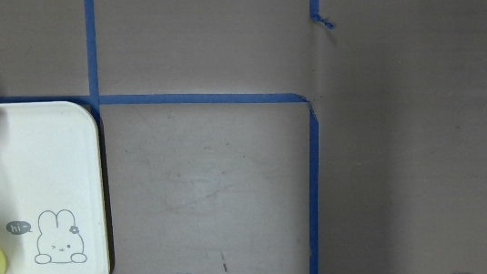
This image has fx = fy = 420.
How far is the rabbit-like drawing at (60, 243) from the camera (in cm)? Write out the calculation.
Physical size ≈ 6.0 cm
Endpoints: (59, 211), (61, 262)
Size in pixels = √((61 − 59)² + (262 − 211)²) = 51 px
Depth = focal length × physical size ÷ size in pixels = 420 × 6.0 ÷ 51 = 49.4 cm
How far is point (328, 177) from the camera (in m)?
0.475
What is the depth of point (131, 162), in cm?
47.2
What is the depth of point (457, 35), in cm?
45.5
